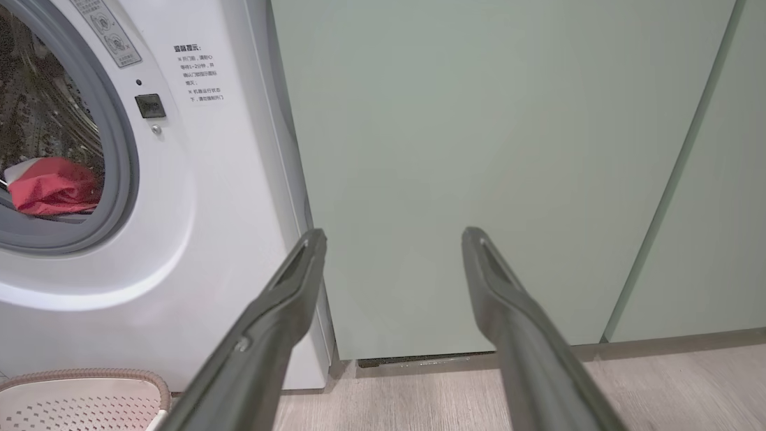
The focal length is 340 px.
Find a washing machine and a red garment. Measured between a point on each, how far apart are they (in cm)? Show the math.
Washing machine: pixel (114, 72), depth ~ 31.5 cm
Red garment: pixel (52, 184), depth ~ 46.0 cm
Gap in the image plane ~ 23.0 cm
Depth gap = 46.0 - 31.5 = 14.5 cm
Total distance = sqrt(gap in the image plane**2 + depth gap**2) = sqrt(23.0**2 + 14.5**2) = 27.2 cm
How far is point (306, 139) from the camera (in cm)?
35.0
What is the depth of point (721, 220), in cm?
43.3
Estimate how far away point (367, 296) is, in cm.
47.4
